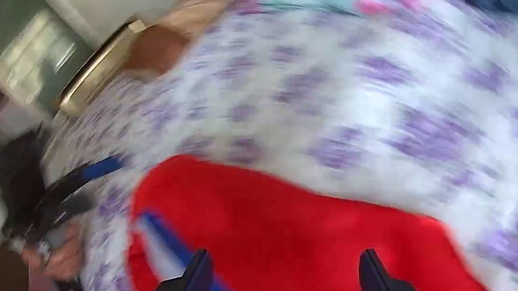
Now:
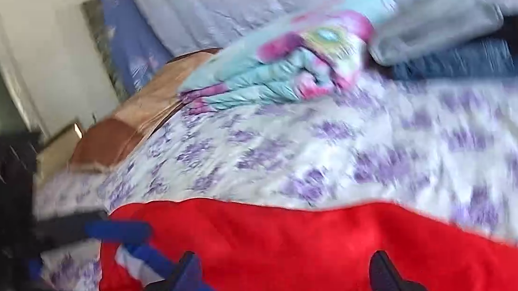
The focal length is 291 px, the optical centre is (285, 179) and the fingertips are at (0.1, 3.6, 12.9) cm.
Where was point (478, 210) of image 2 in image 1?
[515, 247]
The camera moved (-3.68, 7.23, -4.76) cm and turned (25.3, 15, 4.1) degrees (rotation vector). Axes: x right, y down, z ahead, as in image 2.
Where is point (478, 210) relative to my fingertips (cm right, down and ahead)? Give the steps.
Same point in image 1: (515, 247)
Lens distortion: large, but it mostly cancels out here
Corrected for the turn = (515, 247) rotated by (-25.3, -15, -4.1) degrees = (449, 366)
Disparity in y = 366 - 210 = 156 px
Pixels from centre = 366 - 179 = 187 px
Depth = (focal length × move down - pixels from centre × move ahead) / disparity = (291 × 7.23 - 187 × (-4.76)) / 156 = (2103.93 - (-890.12)) / 156 = 2994.05 / 156 = 19.2 cm
Right of the camera ≈ 15.2 cm
Down from the camera ≈ 2.4 cm
Offset = (right, down, depth) - fingertips = (15.2, 2.4, 19.2) - (0.1, 3.6, 12.9) = (15.1, -1.2, 6.3) cm
If I closed now, would that point be between the fingertips? no
